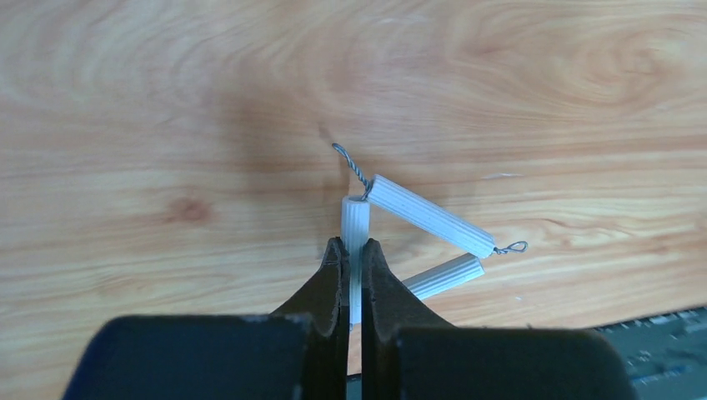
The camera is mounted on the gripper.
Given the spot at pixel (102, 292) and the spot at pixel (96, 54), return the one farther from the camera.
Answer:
The spot at pixel (102, 292).
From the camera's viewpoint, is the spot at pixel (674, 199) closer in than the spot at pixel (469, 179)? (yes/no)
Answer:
No.
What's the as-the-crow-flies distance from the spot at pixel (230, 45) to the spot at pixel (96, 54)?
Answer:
1.6 in.
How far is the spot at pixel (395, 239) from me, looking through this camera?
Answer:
6.6 in.
